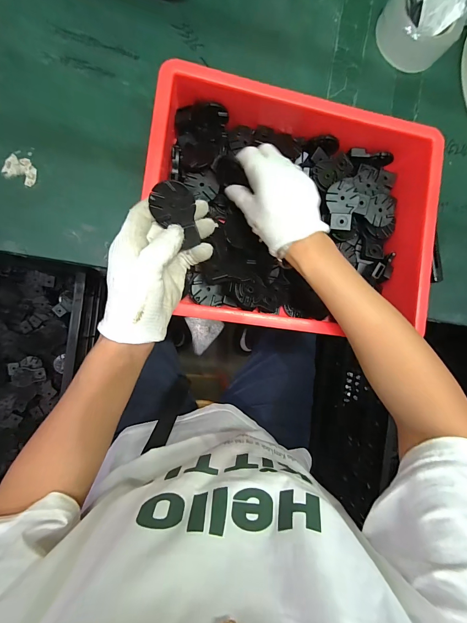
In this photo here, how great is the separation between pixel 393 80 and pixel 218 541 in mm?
619

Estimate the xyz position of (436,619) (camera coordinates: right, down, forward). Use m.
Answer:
(0.130, 0.197, 0.195)

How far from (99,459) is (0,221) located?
0.301 m

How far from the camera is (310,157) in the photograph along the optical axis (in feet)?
1.333

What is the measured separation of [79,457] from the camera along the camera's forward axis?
299 mm

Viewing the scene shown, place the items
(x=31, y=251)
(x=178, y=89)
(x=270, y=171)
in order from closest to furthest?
(x=270, y=171) → (x=178, y=89) → (x=31, y=251)

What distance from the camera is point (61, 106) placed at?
375mm

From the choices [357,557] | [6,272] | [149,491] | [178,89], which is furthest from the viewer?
[6,272]

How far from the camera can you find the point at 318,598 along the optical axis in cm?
19.9

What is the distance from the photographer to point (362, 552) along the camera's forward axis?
0.229 m

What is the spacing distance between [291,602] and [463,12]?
2.316ft

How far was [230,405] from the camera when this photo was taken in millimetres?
511

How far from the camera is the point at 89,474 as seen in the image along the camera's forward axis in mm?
323

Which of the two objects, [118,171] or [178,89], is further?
[118,171]

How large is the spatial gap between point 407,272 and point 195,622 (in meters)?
0.399

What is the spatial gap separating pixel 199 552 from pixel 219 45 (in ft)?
1.874

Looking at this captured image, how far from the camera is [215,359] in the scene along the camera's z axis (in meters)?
1.127

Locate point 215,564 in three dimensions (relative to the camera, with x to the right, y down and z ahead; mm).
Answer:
(-13, 183, 223)

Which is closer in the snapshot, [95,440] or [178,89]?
[95,440]

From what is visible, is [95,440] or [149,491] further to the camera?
[95,440]

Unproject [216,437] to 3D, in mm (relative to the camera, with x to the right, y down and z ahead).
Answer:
(-21, 161, 396)

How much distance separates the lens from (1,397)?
0.667m

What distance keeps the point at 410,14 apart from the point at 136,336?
1.795 ft
